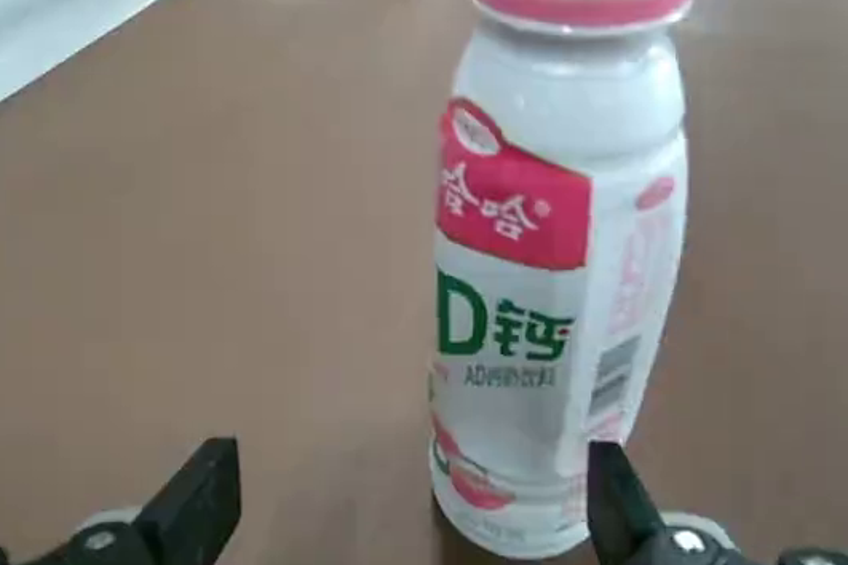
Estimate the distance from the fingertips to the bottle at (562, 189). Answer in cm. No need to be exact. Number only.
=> 8
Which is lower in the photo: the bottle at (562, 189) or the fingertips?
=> the fingertips
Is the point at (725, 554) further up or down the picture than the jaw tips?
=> down
